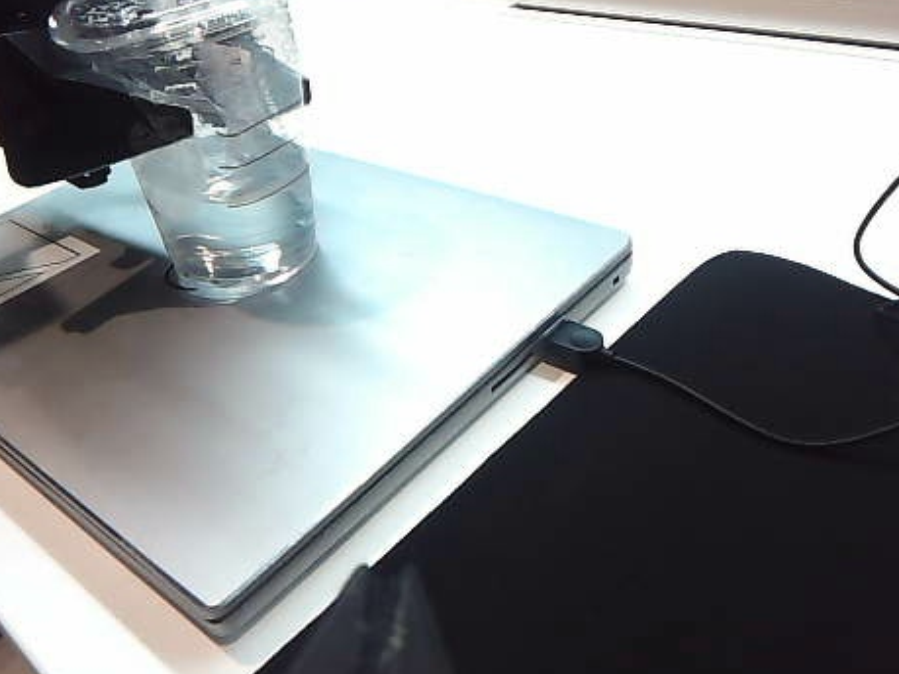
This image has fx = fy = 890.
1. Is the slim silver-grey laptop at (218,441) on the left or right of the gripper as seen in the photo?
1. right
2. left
2. left
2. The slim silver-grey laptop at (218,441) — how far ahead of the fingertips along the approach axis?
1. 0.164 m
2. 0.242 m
1. 0.164 m
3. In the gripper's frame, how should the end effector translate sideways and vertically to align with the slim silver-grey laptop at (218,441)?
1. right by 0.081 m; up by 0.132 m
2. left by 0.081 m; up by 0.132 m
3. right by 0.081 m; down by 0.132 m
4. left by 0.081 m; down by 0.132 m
4. left by 0.081 m; down by 0.132 m
